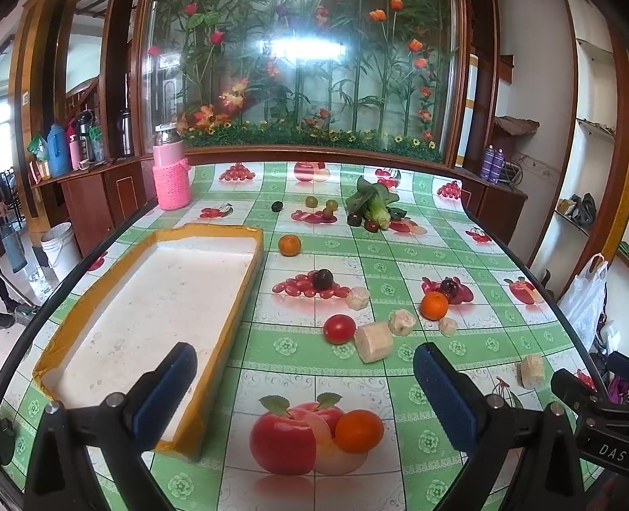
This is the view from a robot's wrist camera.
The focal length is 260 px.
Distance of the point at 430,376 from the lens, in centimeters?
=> Depth: 9.0 centimeters.
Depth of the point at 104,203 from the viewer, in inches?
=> Close to 44.1 inches.
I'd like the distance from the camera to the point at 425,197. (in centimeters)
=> I'd estimate 63.7 centimeters.
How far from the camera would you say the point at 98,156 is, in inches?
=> Somewhere near 44.2 inches.
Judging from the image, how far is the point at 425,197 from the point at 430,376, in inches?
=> Close to 25.0 inches.
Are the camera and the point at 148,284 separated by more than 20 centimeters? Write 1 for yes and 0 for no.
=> 1
